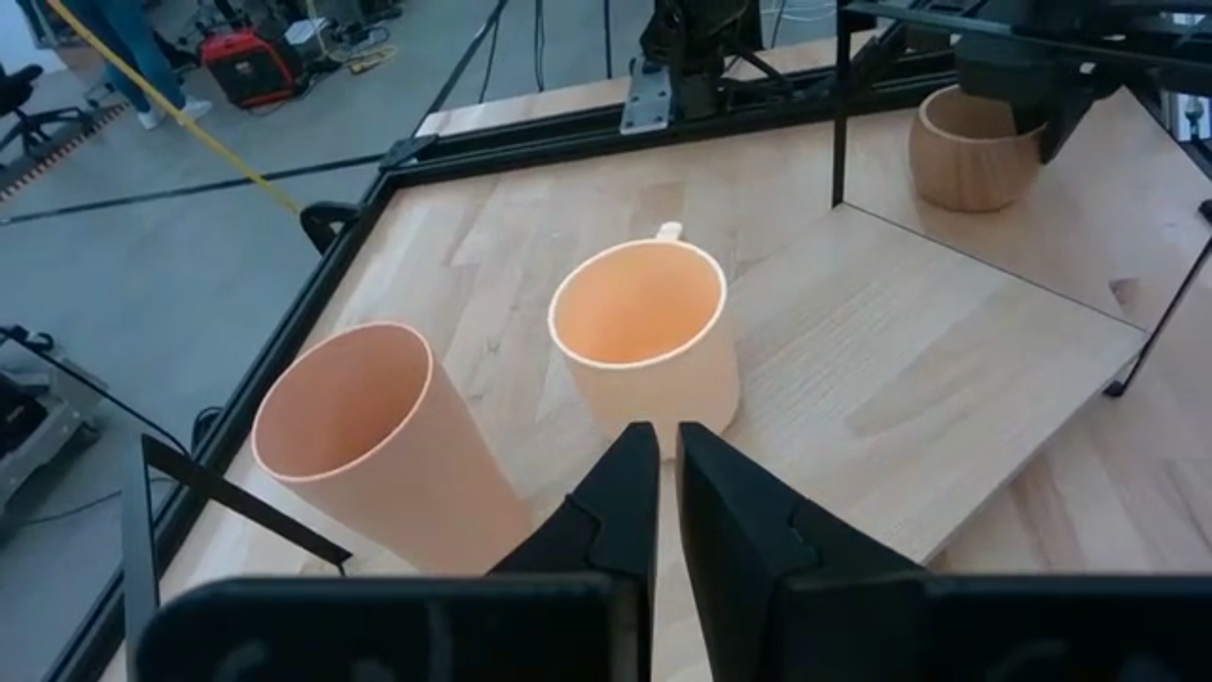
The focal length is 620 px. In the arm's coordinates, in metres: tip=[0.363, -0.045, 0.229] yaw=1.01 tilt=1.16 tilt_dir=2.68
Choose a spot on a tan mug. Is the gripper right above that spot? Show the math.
Tan mug: at (637, 319)
Going straight down, the gripper lands: below the picture
Gap right in the picture ~ -0.026 m
Gap up in the picture ~ 0.188 m
Picture right, in the arm's axes = (cos(yaw), sin(yaw)) = (cos(1.01), sin(1.01)) = (0.532, 0.847)
Picture up, in the arm's axes = (-sin(yaw), cos(yaw)) = (-0.847, 0.532)
Move = gap right * picture right + gap up * picture up = -0.026 * (0.532, 0.847) + 0.188 * (-0.847, 0.532) = (-0.173, 0.078) m
Goal = tip + move = (0.363, -0.045) + (-0.173, 0.078) = (0.190, 0.033) m
Length of the move = sqrt((-0.173)**2 + 0.078**2) = 0.190 m
Lined up (within 0.02 m)? 0.190 >= 0.02, so no
